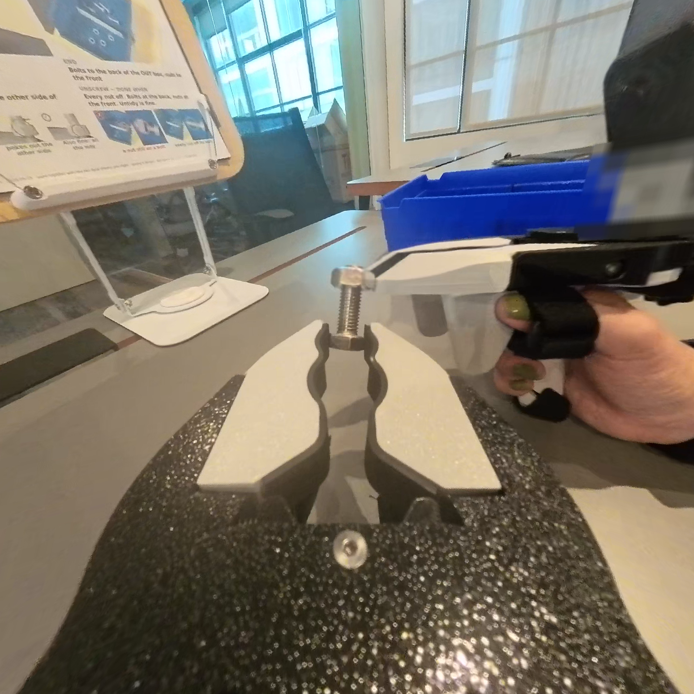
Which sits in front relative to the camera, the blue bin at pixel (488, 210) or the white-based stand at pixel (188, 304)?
The blue bin.
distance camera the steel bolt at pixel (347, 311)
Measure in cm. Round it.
13 centimeters.
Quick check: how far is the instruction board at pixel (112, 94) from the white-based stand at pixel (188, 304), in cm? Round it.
24 centimeters.
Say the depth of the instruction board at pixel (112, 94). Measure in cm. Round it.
32 centimeters.
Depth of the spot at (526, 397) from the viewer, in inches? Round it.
7 inches.
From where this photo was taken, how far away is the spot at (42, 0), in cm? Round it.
28 centimeters.
